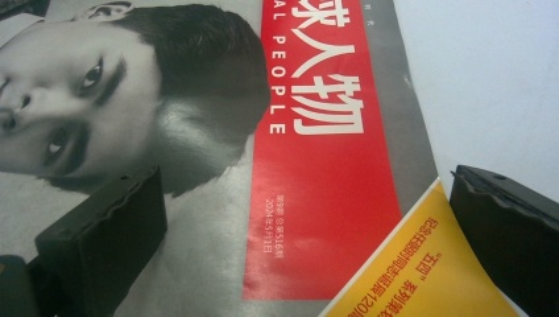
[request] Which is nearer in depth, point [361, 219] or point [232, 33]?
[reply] point [361, 219]
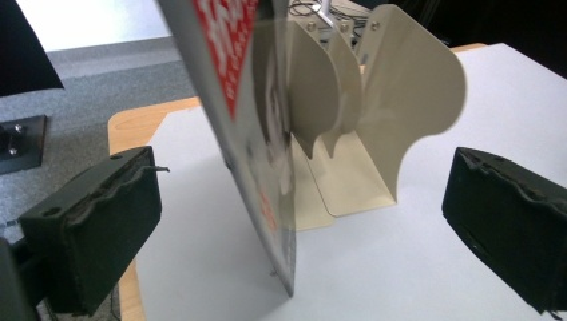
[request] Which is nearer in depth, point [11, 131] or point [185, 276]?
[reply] point [185, 276]
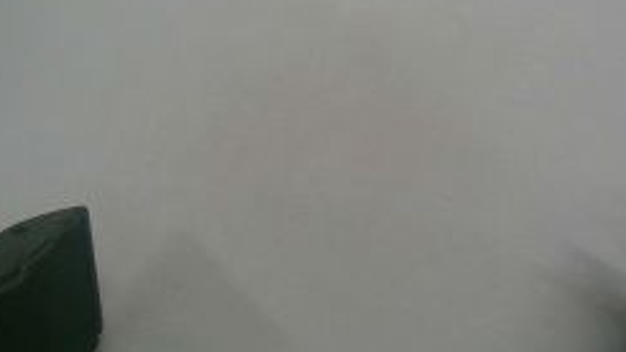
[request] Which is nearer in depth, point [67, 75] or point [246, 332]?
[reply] point [246, 332]
